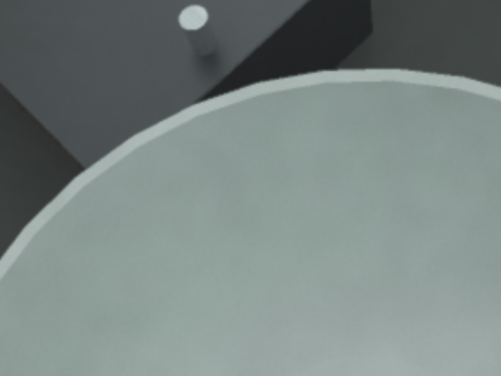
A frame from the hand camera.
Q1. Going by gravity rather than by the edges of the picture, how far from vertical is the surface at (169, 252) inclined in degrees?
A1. 32 deg

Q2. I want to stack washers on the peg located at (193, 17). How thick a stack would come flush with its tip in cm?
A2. 1.1 cm

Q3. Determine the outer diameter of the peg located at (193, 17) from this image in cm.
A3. 0.7 cm

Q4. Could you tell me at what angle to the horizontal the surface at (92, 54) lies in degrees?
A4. 0 deg

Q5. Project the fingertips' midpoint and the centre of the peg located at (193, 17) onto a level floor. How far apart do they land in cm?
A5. 12.7 cm

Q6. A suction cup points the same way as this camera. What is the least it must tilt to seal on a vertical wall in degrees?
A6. 63 deg

